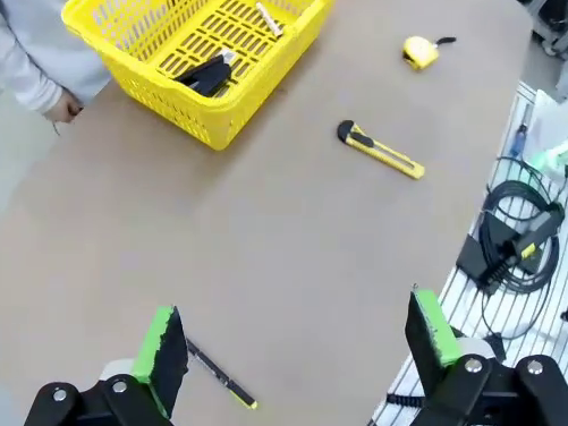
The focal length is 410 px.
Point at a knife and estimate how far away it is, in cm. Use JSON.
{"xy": [381, 147], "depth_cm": 59.4}
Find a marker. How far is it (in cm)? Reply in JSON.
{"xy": [268, 18], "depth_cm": 65.4}
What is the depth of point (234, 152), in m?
0.58
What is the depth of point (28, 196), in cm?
54.0
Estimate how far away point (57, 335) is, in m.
0.48
